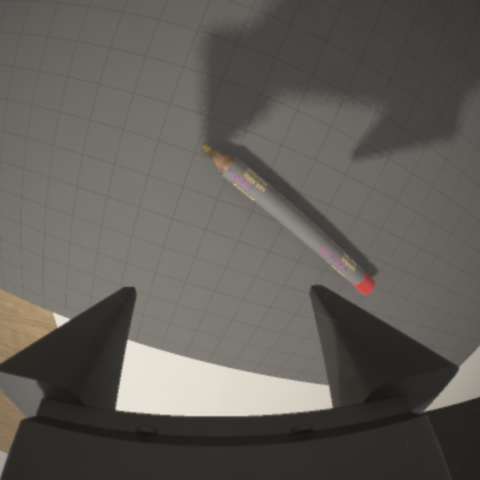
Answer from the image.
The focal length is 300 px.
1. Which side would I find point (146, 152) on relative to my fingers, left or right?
Left.
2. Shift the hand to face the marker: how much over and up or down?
Right: 1.4 inches and up: 0.2 inches.
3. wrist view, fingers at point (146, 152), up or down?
Up.
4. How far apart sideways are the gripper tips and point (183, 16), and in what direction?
Left: 0.7 inches.
